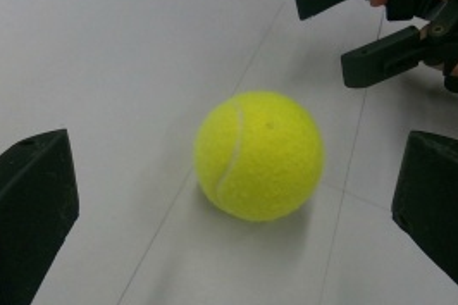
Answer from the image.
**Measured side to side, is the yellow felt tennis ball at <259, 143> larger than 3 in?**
nope

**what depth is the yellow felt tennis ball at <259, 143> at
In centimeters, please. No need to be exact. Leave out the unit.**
16

